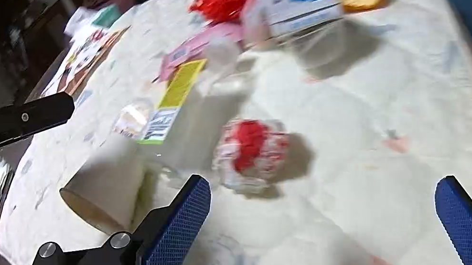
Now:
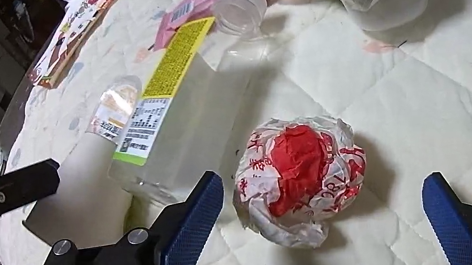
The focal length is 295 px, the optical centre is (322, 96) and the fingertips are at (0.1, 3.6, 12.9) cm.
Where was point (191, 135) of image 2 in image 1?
[187, 137]
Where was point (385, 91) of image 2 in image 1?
[313, 107]
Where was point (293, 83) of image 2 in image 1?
[255, 104]
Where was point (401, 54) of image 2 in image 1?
[325, 83]
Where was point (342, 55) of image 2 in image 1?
[289, 85]
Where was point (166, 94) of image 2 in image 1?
[175, 105]
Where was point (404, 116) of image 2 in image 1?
[323, 121]
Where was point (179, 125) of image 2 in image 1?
[181, 130]
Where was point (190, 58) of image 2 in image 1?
[189, 87]
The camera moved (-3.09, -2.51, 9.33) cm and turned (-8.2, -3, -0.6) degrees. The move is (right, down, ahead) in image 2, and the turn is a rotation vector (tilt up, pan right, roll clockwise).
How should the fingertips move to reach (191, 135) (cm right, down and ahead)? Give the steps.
In image 1: (187, 137)
Lens distortion: significant, but it mostly cancels in the depth
Without the rotation = (187, 137) rotated by (8.2, 3, 0.6) degrees = (206, 93)
Disparity in y = 93 - 135 = -42 px
Pixels from centre = 93 - 96 = -3 px
Depth = (focal length * move down - pixels from centre * move ahead) / disparity = (295 * (-2.51) - (-3) * 9.33) / (-42) = (-740.45 - (-27.99)) / (-42) = -712.46 / (-42) = 17.0 cm
Right of the camera: about -8.2 cm
Down from the camera: about 2.4 cm
Offset = (right, down, depth) - fingertips = (-8.2, 2.4, 17.0) - (0.1, 3.6, 12.9) = (-8.3, -1.2, 4.1) cm
Would closing now pinch that exact spot? no
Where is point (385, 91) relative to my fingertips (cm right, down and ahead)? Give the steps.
In image 1: (313, 107)
Lens distortion: small
Without the rotation = (313, 107) rotated by (8.2, 3, 0.6) degrees = (329, 65)
Disparity in x = 329 - 385 = -56 px
Pixels from centre = 329 - 322 = 7 px
Depth = (focal length * move right - pixels from centre * move ahead) / disparity = (295 * (-3.09) - 7 * 9.33) / (-56) = (-911.55 - 65.31) / (-56) = -976.86 / (-56) = 17.4 cm
Right of the camera = (x - centre x) * depth / focal length = (385 - 322) * 17.4 / 295 = 3.7 cm
Down from the camera = (y - centre y) * depth / focal length = (91 - 96) * 17.4 / 295 = -0.3 cm
Offset = (right, down, depth) - fingertips = (3.7, -0.3, 17.4) - (0.1, 3.6, 12.9) = (3.6, -3.9, 4.5) cm
Would closing now pinch that exact spot? no
